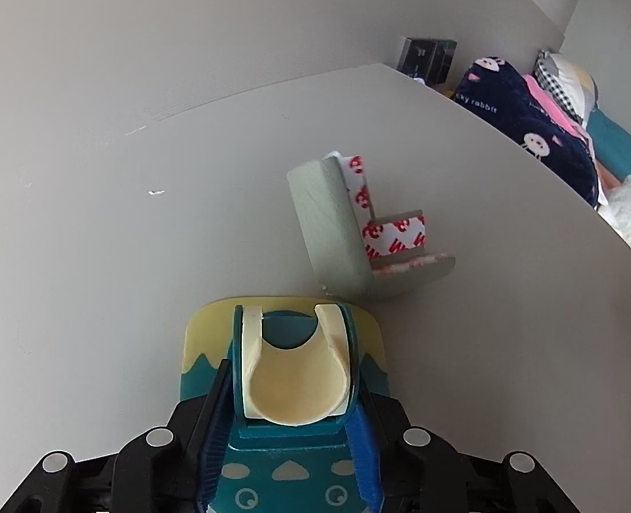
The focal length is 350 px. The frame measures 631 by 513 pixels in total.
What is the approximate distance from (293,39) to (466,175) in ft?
0.61

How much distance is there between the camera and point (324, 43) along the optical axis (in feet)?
0.98

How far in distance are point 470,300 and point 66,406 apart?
194mm

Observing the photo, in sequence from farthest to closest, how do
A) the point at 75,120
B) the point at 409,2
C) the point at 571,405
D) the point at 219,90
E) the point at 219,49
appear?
the point at 409,2
the point at 219,90
the point at 219,49
the point at 75,120
the point at 571,405

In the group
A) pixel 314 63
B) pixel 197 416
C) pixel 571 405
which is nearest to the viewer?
pixel 197 416

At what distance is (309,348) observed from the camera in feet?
0.28

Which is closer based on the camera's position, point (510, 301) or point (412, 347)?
point (412, 347)

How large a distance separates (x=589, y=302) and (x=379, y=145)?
0.20 m

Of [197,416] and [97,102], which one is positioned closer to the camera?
[197,416]

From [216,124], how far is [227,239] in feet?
0.36

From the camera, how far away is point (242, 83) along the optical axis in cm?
26.2

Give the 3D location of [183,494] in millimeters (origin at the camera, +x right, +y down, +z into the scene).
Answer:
(-27, 49, 58)

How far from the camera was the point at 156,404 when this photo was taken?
11.1 cm

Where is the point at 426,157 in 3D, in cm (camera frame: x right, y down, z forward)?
(8.5, -7.6, 25.4)

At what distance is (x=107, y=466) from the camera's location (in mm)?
63

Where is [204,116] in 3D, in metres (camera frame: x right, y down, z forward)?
(-0.078, -0.104, 0.235)

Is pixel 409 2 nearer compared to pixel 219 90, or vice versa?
pixel 219 90

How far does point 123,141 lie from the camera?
203 millimetres

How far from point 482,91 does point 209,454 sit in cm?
59.9

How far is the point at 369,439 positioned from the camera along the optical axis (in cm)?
7.5

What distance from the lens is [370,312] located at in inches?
6.15

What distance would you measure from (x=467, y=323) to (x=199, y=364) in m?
0.13

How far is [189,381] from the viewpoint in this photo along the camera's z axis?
0.381 feet
